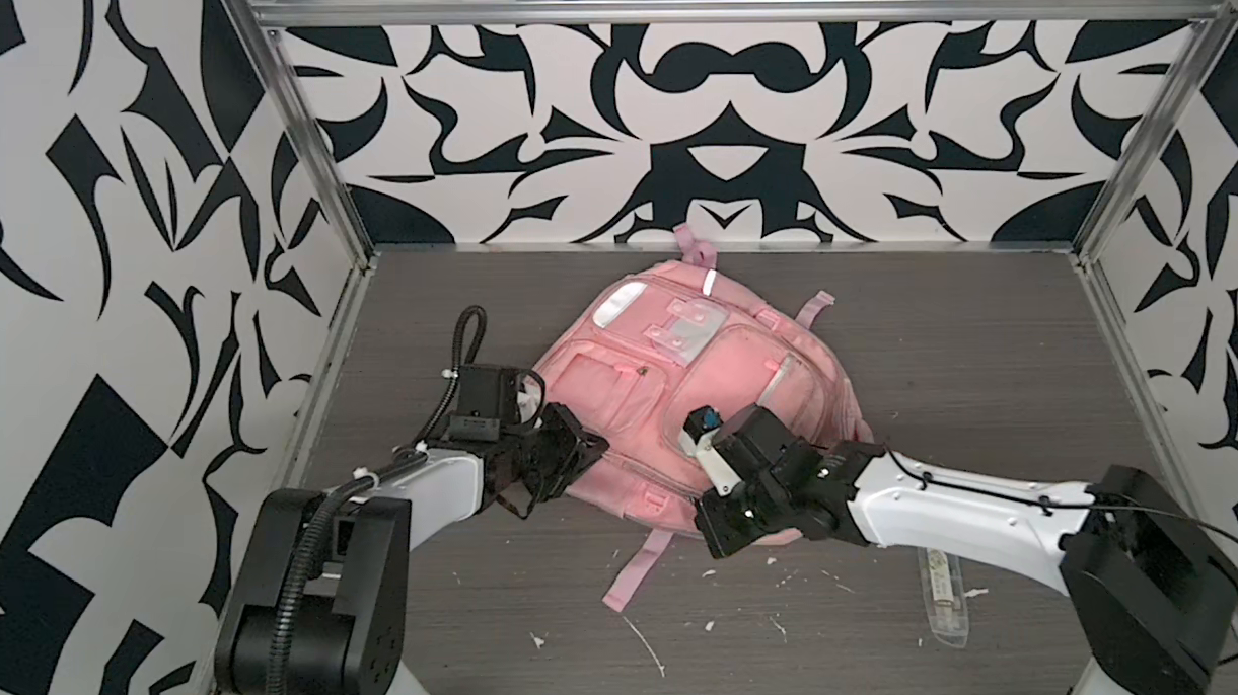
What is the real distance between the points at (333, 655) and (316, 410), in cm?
72.0
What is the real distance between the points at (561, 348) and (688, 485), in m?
0.277
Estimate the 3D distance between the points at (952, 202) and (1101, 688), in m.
0.830
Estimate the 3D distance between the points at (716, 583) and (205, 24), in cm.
87.9
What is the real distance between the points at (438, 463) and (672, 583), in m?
0.374
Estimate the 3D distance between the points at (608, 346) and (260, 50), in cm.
58.3
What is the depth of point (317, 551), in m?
0.444
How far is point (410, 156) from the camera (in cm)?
115.0
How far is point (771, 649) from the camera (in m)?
0.856
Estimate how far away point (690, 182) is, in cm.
118.2
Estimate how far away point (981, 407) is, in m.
1.063
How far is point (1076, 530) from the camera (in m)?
0.490
